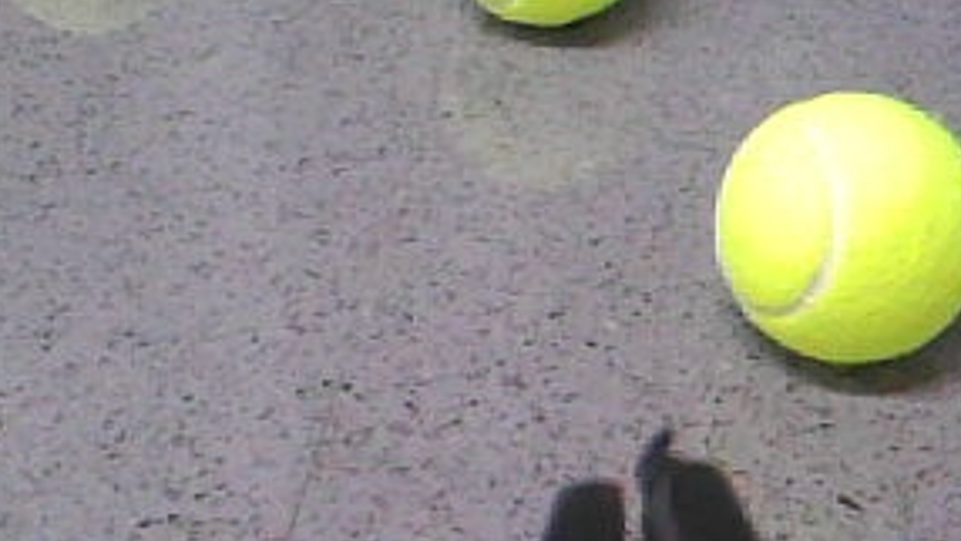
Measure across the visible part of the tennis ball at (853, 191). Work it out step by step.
Actual size ~ 6.4 cm
Opposite edges: (853, 92), (853, 361)
Size in the image = 361 - 92 = 269 px
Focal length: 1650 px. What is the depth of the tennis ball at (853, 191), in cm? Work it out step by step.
Distance from the camera = focal length * actual size / size in the image = 1650 * 6.4 / 269 = 39.3 cm
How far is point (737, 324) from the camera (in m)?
0.424
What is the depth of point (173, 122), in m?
0.491
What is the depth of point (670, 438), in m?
0.386
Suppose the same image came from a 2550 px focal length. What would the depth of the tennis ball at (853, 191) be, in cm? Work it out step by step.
Distance from the camera = focal length * actual size / size in the image = 2550 * 6.4 / 269 = 60.7 cm
